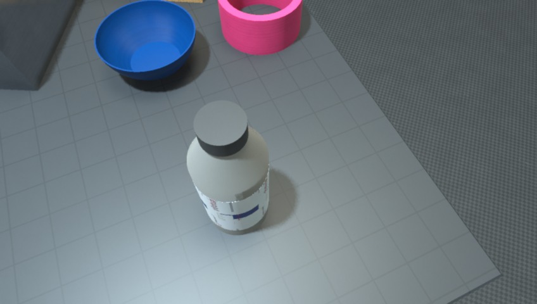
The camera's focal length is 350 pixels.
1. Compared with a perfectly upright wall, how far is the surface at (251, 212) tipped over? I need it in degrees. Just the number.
0
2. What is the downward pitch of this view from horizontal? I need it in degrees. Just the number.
62
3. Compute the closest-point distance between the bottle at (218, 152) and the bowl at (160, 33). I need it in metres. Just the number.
0.12
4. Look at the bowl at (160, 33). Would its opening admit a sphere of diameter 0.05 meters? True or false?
True
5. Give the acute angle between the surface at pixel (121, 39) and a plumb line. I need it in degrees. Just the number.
35
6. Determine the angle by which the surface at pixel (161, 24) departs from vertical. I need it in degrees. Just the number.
35
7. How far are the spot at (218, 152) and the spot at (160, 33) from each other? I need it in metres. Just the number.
0.26
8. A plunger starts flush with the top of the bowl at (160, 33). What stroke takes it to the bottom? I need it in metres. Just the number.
0.04
